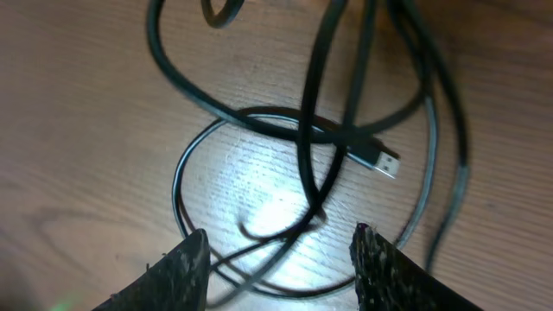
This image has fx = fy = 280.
Depth check: is the surface at (422, 60) in front of the surface at (60, 78) from the camera's point of view? (Y/N)
Y.
Depth check: is the surface at (481, 84) in front of the surface at (432, 222) from the camera's point of view? (Y/N)
Y.
Depth check: is the surface at (311, 39) in front of the surface at (132, 63) from the camera's point of view? (Y/N)
Y.
Compute the depth of the surface at (188, 109) in camera coordinates. In m, please.
Around 0.19 meters.
Distance from the surface at (188, 109) to the surface at (60, 78), in m?
Around 0.11 meters.
